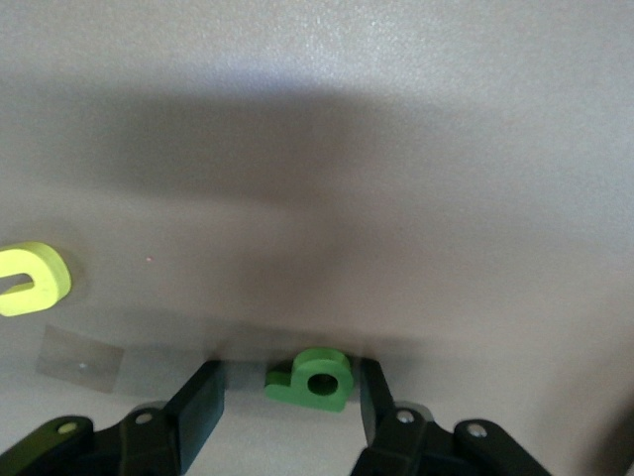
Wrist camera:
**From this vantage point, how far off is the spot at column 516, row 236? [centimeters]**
14 centimeters.

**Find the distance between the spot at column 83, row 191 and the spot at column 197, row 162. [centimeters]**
4 centimeters.

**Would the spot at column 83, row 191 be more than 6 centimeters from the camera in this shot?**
Yes.

